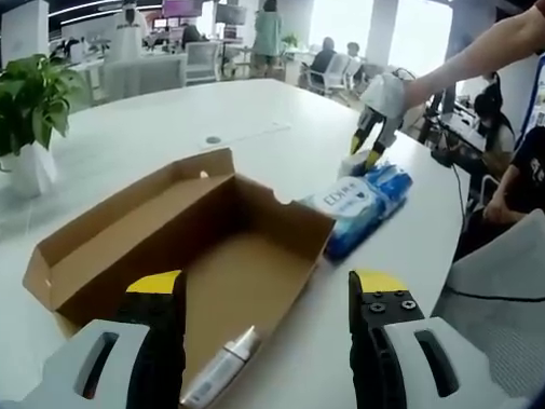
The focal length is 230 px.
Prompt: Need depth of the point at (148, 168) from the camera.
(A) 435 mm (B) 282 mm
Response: A

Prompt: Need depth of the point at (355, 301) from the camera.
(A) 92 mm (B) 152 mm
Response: A

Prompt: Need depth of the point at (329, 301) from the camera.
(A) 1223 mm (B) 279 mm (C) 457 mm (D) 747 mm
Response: B

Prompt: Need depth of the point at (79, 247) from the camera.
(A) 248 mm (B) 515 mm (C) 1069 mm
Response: A

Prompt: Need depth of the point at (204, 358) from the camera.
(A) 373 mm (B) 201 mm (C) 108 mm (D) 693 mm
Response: B

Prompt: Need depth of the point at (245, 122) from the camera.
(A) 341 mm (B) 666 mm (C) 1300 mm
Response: B

